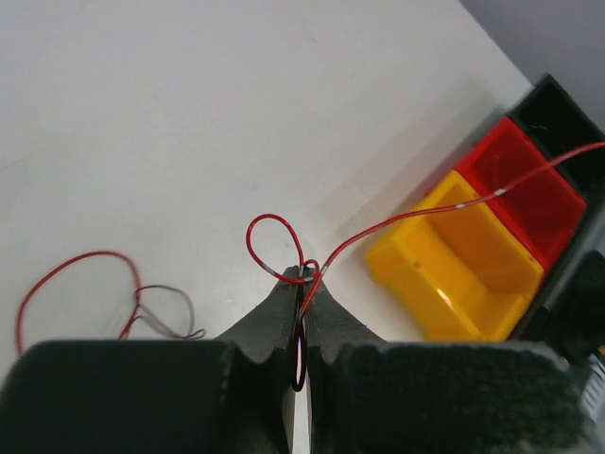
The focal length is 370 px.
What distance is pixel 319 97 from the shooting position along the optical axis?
17.74 inches

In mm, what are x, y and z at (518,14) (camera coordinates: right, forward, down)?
(349, 600, -357)

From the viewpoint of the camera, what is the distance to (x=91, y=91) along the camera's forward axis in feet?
1.197

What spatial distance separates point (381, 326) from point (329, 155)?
0.657ft

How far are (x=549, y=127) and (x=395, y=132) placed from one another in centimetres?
22.7

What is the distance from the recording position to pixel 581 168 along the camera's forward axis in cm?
51.4

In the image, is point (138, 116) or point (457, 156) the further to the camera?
point (457, 156)

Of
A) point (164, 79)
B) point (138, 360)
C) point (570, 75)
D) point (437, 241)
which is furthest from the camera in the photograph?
point (570, 75)

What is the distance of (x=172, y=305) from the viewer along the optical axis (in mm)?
333

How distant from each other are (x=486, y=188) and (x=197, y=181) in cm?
36.8

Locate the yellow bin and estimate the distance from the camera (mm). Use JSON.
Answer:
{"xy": [463, 260], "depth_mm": 443}

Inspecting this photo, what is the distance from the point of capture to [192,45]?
1.365ft

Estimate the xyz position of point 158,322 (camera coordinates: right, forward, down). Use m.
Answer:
(-0.129, 0.326, 0.079)

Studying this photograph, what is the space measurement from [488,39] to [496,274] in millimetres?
408

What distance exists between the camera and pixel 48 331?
29.8cm

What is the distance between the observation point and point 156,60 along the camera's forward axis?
39.7 cm

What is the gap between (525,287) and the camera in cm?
40.0

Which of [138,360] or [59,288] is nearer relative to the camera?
[138,360]
